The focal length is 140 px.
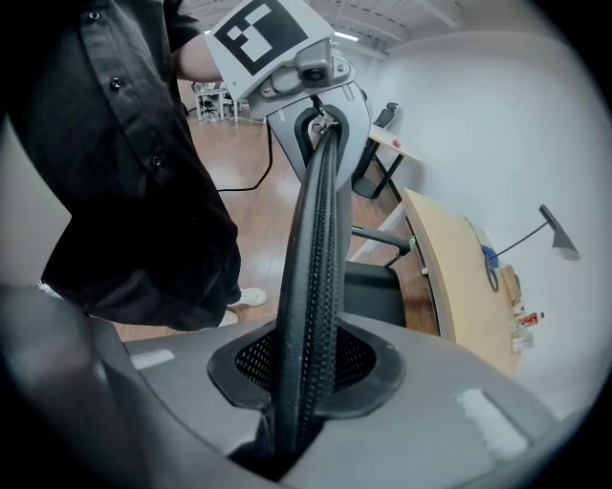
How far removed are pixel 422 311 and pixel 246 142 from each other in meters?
3.386

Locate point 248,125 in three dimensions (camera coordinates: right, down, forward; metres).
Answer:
(-1.366, -2.586, 2.617)

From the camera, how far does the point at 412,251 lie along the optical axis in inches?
60.02

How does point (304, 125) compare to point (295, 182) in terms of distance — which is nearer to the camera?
point (304, 125)

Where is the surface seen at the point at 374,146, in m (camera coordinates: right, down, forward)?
(0.810, -1.147, 1.504)

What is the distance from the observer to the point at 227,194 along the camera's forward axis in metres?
1.384

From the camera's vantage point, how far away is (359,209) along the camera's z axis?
1703 mm

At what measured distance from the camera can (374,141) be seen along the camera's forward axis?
4.703 ft

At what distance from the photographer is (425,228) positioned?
47.3 centimetres

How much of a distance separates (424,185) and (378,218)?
31.19 inches

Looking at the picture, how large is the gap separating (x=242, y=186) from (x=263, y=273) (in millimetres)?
1040

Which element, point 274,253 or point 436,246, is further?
point 274,253

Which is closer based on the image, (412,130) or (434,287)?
(434,287)

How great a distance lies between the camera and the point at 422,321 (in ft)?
3.501

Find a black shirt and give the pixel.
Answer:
[124,162]

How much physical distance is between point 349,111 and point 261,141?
2.763 m

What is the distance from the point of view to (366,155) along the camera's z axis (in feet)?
5.347

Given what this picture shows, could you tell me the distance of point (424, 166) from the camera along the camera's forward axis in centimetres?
151.1
